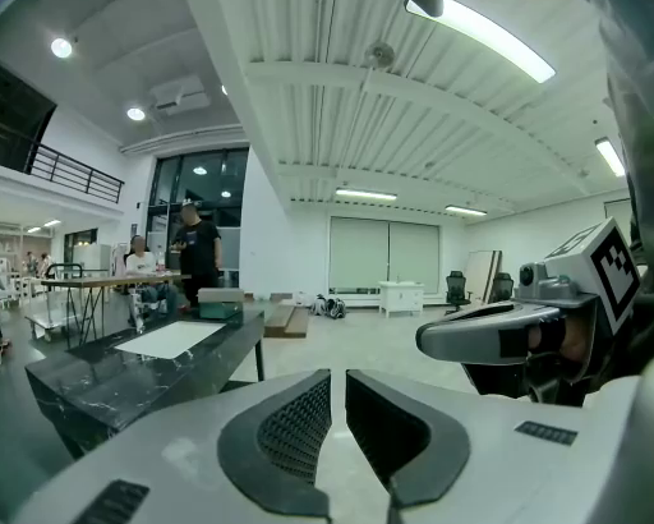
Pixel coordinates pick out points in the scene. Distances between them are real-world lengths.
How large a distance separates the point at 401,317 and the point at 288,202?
3.96 meters

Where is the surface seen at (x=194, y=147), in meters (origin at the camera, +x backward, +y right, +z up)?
(-4.928, -4.081, 3.562)

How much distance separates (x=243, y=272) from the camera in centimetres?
512.8

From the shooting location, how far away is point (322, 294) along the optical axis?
518.9cm

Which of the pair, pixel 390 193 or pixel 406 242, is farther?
pixel 406 242

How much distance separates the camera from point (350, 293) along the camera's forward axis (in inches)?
210.16

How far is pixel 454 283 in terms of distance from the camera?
4.32 metres

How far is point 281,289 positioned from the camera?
5141 mm

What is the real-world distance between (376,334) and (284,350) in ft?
5.33

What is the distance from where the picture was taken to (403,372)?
1826 millimetres

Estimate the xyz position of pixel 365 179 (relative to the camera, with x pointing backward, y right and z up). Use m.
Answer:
(-3.347, 0.694, 1.507)

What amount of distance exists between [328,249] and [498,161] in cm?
420.0

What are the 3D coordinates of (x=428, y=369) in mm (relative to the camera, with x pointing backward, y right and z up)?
(-1821, 1139, -1213)

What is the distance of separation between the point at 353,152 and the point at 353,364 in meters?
3.00

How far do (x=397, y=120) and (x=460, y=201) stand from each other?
9.756ft

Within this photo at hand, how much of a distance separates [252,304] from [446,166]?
4887 millimetres

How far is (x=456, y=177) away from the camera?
305.0 centimetres

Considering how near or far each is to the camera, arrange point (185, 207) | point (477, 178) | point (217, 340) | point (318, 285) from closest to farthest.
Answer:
point (217, 340) < point (185, 207) < point (477, 178) < point (318, 285)

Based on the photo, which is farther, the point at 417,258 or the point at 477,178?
the point at 417,258

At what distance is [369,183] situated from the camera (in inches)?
135.26

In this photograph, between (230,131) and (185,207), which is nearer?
(185,207)

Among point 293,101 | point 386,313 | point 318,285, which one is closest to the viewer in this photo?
point 293,101

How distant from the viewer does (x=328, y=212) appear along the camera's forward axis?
5.28 m
